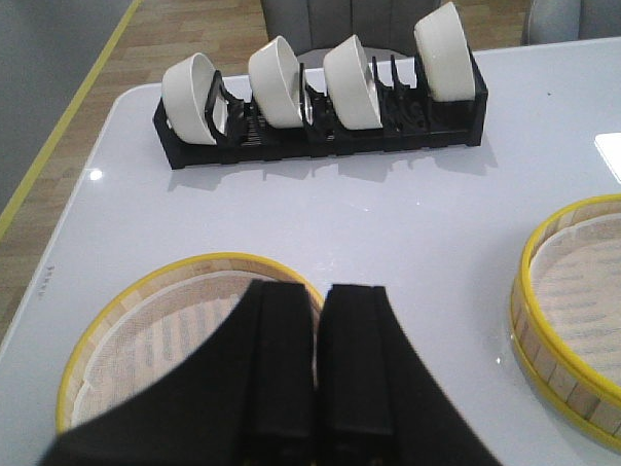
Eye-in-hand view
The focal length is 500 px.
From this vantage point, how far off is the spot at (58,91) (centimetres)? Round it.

approx. 231 centimetres

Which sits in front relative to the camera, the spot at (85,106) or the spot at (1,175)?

the spot at (1,175)

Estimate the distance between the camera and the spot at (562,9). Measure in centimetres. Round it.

approx. 82 centimetres

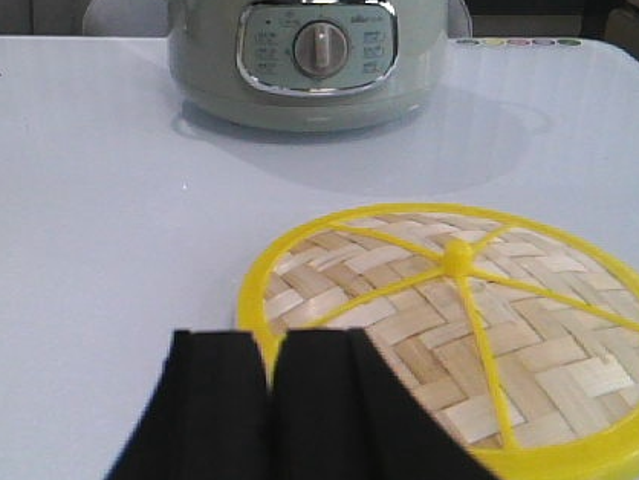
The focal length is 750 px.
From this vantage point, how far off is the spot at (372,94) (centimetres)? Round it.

approx. 58 centimetres

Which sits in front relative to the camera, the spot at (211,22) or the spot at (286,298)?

the spot at (286,298)

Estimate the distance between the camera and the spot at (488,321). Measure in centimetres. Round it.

approx. 36 centimetres

